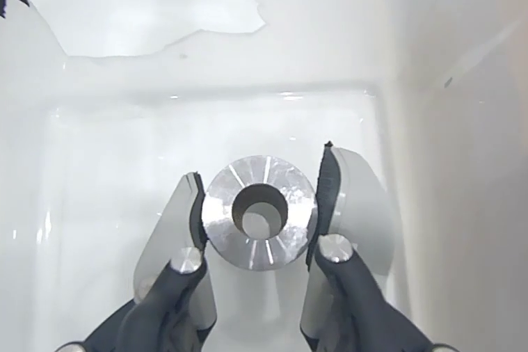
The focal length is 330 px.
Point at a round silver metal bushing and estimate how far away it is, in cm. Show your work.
Pixel: (291, 232)
Edge pixels: (259, 155), (259, 270)
Span in the image = 270 - 155 = 115 px
True span ≈ 3.8 cm
Distance = focal length * true span / span in the image = 330 * 3.8 / 115 = 10.9 cm
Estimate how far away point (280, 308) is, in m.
0.152
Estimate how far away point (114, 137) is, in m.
0.168
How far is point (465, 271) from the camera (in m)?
0.110
